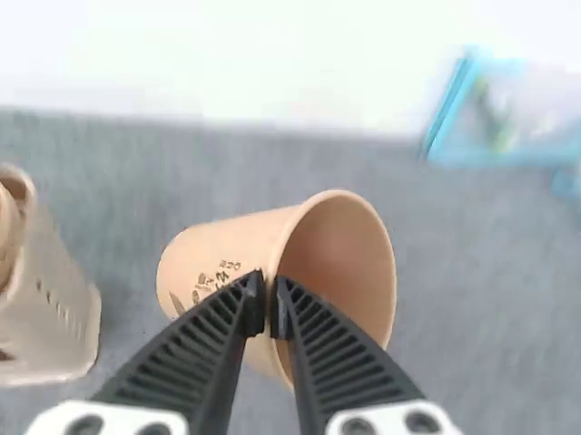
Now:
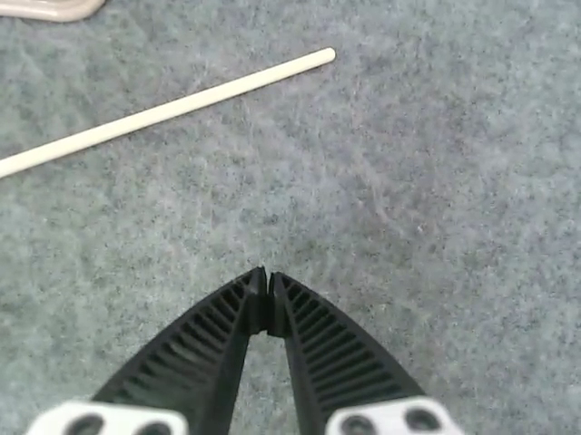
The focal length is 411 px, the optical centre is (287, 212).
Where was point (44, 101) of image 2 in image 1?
hidden
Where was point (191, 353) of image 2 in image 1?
on the gripper
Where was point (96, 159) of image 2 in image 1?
out of view
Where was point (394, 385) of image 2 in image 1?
on the gripper
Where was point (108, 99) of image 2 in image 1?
hidden
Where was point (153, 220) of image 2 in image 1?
out of view
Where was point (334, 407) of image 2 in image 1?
on the gripper
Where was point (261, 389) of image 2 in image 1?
out of view
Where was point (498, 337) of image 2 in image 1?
out of view
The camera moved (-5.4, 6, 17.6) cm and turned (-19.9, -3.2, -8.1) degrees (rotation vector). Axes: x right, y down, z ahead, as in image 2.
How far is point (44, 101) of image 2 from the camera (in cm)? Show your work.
Match in image 1: hidden, so can't triangulate
Estimated depth ~ 15.7 cm
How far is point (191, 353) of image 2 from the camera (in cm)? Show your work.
Match in image 1: it moves with the camera, so can't triangulate
Estimated depth ~ 9.3 cm
